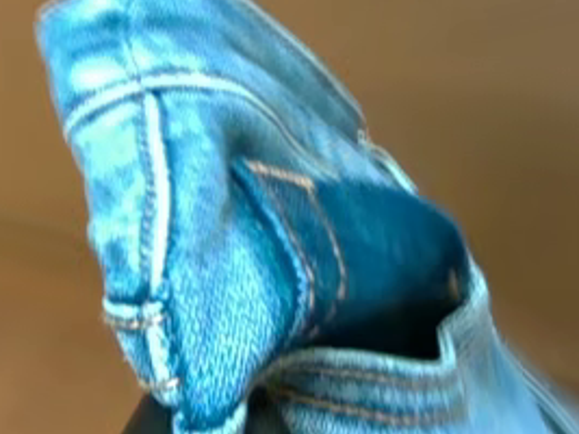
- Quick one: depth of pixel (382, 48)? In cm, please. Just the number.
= 37.4
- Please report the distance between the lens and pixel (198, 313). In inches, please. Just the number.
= 3.3
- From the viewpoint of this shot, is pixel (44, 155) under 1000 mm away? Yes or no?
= Yes.
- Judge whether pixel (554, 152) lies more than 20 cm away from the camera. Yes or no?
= Yes.
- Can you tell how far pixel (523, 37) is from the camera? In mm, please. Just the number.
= 341
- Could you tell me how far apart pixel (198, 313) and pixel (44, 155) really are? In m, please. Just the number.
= 0.552
